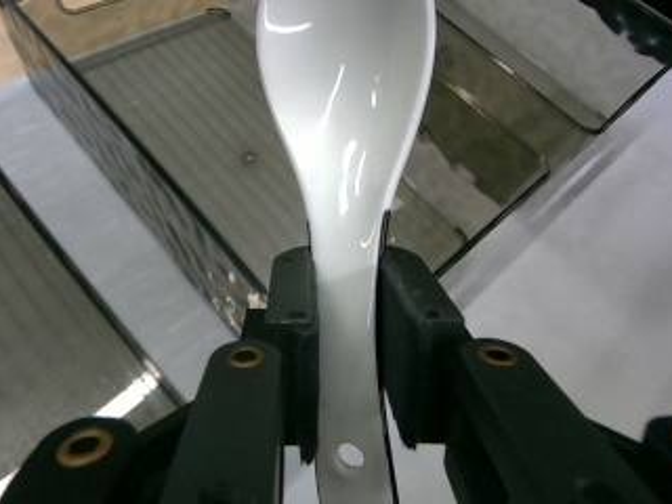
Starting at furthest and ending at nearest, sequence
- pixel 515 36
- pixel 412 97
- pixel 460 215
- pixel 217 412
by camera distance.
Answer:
1. pixel 515 36
2. pixel 460 215
3. pixel 412 97
4. pixel 217 412

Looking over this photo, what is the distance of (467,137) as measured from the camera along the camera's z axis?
0.813ft

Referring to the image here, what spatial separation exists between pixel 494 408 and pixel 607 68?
0.384m

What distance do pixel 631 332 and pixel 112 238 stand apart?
1.005 ft

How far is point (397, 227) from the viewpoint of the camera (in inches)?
10.94

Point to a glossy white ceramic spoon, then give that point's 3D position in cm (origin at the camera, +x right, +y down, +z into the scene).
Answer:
(345, 127), at (0.2, -2.2, 8.1)

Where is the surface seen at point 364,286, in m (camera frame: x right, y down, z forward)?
(0.005, 0.006, 0.086)

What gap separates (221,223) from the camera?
0.823ft

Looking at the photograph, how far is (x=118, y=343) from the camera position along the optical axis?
0.208 metres

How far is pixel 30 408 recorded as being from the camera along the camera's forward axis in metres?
0.186

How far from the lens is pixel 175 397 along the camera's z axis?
20.4 cm

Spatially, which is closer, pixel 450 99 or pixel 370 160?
pixel 370 160

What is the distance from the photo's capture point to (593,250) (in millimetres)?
311

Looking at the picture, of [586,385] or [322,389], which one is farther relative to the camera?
[586,385]

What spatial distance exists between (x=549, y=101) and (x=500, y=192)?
0.054 meters

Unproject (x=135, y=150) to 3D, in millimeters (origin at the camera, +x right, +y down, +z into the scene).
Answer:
(-80, -41, 176)

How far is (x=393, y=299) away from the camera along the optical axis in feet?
0.278

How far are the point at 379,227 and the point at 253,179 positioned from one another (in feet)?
0.655
